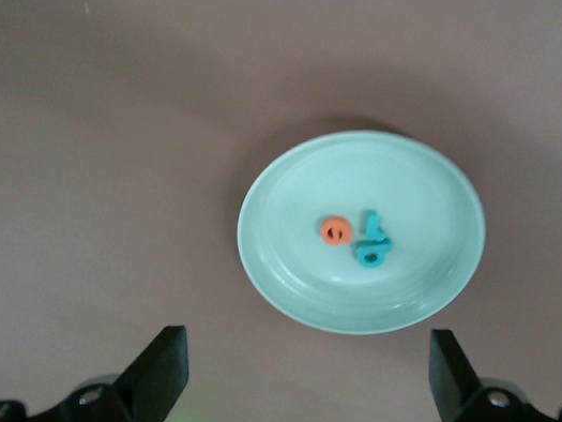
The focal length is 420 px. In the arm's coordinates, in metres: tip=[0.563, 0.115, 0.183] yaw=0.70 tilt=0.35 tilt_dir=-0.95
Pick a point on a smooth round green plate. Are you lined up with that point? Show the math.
Smooth round green plate: at (345, 174)
Where the gripper would land: (329, 163)
Offset right in the image: about 0.012 m
Offset up in the image: about -0.011 m
Image right, in the arm's axes = (cos(yaw), sin(yaw)) = (cos(0.70), sin(0.70)) = (0.765, 0.644)
Image up, in the arm's axes = (-sin(yaw), cos(yaw)) = (-0.644, 0.765)
Move = offset right * image right + offset up * image up = 0.012 * (0.765, 0.644) + (-0.011) * (-0.644, 0.765) = (0.016, -0.001) m
New position = tip + move = (0.563, 0.115) + (0.016, -0.001) = (0.579, 0.114) m
Length of the move = sqrt(0.016^2 + (-0.001)^2) = 0.016 m
Lined up (within 0.02 m)? 0.016 < 0.02, so yes
